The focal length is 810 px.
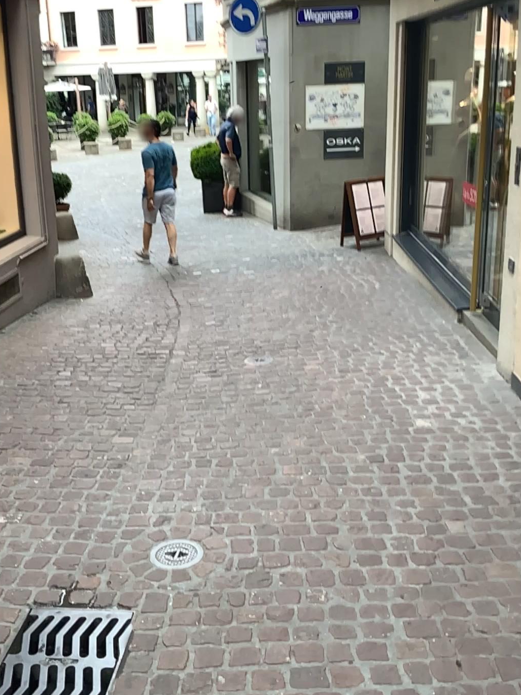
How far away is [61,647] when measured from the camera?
2.57 meters

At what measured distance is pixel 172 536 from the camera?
320 cm

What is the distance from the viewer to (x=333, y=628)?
8.58ft

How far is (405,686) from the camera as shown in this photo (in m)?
2.35

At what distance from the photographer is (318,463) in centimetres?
380

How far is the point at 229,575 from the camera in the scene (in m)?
2.94

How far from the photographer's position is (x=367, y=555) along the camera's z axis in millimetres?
3014

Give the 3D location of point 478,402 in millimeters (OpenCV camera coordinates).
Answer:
(1164, 293, 4437)

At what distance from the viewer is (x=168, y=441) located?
4.11 m

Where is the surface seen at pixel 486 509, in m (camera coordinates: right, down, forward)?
(0.89, 0.64, 3.31)

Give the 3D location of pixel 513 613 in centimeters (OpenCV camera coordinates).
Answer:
(79, 83, 265)

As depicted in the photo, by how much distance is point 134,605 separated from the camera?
2.78 m

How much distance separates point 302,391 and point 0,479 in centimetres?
181
